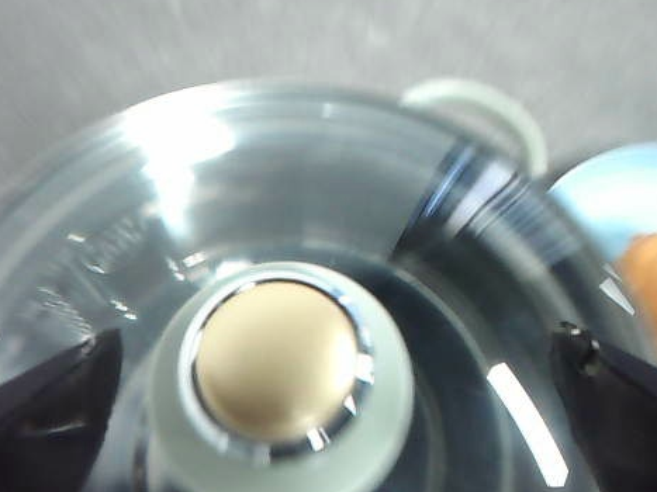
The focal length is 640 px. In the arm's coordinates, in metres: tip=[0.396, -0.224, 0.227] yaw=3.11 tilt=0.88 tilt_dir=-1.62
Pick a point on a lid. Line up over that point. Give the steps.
Lid: at (334, 286)
Where the gripper would land: (338, 377)
Gap right in the picture: about -0.001 m
Gap up in the picture: about 0.025 m
Picture right, in the arm's axes = (cos(yaw), sin(yaw)) = (cos(3.11), sin(3.11)) = (-1.000, 0.032)
Picture up, in the arm's axes = (-sin(yaw), cos(yaw)) = (-0.032, -1.000)
Move = gap right * picture right + gap up * picture up = -0.001 * (-1.000, 0.032) + 0.025 * (-0.032, -1.000) = (0.000, -0.025) m
New position = tip + move = (0.396, -0.224) + (0.000, -0.025) = (0.396, -0.249) m
Distance to move = sqrt(0.000^2 + (-0.025)^2) = 0.025 m
Lined up before moving (within 0.02 m)? 0.025 >= 0.02, so no
